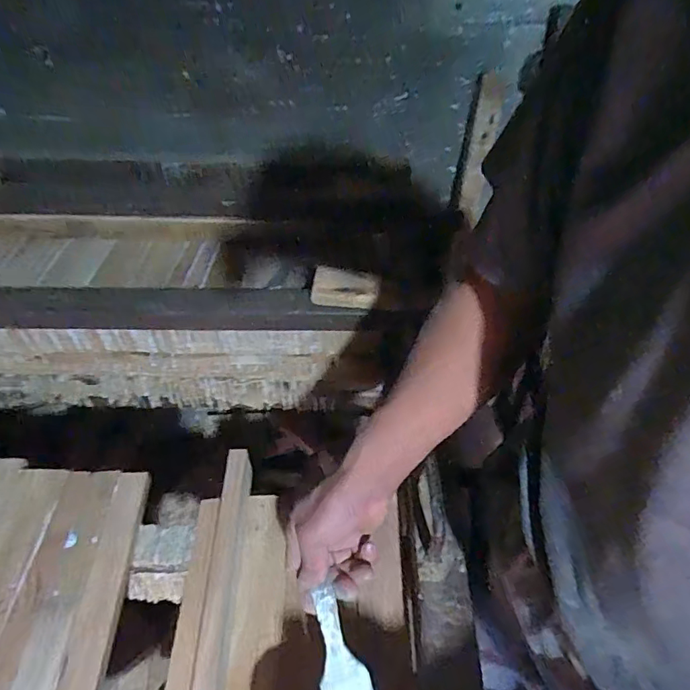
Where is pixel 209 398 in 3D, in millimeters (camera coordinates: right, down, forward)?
(-232, 92, 870)

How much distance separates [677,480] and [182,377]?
29.75 inches

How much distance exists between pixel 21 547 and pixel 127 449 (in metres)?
0.65

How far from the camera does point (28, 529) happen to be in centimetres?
62.3

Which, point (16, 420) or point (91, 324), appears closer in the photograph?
point (91, 324)

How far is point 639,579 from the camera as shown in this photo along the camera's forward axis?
259mm

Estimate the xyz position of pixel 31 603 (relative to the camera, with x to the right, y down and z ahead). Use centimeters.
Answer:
(-34.8, 28.7, 56.6)

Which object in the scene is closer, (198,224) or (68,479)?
(68,479)

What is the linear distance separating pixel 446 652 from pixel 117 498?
43.9 cm

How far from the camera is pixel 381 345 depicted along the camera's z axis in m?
0.82

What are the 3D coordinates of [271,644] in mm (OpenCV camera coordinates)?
(-79, 323, 545)

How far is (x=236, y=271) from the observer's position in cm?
98.4

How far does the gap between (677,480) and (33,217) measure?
1.15 metres

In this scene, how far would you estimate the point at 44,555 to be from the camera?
60.1 cm

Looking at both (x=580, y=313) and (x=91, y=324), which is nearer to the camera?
(x=580, y=313)

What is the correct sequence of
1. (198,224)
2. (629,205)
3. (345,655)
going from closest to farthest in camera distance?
1. (629,205)
2. (345,655)
3. (198,224)

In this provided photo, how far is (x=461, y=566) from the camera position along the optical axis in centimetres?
53.6

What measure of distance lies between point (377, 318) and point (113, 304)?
0.41 m

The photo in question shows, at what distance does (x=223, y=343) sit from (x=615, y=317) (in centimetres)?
65.4

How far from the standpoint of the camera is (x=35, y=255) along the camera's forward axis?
3.474 ft

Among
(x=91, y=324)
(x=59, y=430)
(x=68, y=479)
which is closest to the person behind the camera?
(x=68, y=479)

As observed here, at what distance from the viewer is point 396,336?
818 mm

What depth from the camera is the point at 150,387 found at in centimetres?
86.3
